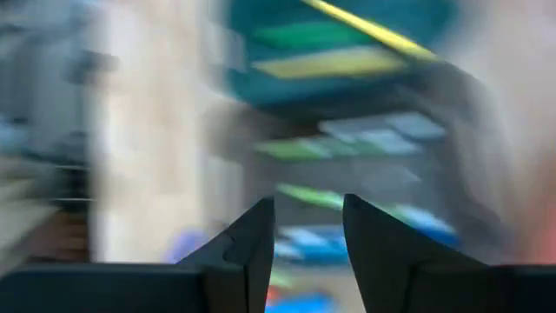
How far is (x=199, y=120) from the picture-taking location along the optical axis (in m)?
0.323

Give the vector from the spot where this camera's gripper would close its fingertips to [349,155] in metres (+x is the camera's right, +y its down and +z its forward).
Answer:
(0.055, -0.021, 0.153)

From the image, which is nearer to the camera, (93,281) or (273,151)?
(93,281)

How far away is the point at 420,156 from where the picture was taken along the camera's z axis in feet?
0.797

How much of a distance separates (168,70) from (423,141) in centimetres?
29.9

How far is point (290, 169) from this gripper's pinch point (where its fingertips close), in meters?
0.169

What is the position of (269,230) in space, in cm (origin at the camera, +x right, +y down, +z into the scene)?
(-0.3, 2.2, 8.3)

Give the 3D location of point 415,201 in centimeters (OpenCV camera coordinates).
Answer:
(11.7, 3.7, 23.9)

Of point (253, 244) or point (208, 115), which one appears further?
point (208, 115)

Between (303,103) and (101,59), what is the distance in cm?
30.9

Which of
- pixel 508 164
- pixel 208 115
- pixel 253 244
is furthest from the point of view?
pixel 208 115

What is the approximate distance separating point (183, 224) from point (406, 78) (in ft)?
0.890

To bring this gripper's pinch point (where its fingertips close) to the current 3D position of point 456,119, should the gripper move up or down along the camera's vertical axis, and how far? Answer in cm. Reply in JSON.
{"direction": "up", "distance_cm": 5.1}

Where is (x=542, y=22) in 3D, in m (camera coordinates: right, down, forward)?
(0.217, -0.112, 0.230)

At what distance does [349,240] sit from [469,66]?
230mm

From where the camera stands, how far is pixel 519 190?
0.216 meters

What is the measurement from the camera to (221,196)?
11.80 inches

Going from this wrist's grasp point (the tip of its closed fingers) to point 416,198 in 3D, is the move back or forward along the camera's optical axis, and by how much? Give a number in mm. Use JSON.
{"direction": "forward", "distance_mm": 129}

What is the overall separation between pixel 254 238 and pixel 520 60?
28.1 centimetres

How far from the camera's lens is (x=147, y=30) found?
37.2 cm

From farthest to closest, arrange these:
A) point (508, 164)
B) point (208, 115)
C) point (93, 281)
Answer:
point (208, 115) → point (508, 164) → point (93, 281)

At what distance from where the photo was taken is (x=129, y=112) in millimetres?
359

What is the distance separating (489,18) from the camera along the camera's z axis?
242 mm

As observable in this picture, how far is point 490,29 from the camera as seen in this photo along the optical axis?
24.1cm

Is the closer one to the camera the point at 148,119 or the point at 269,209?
the point at 269,209

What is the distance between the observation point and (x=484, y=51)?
9.45 inches

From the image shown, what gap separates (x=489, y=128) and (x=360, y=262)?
0.215 metres
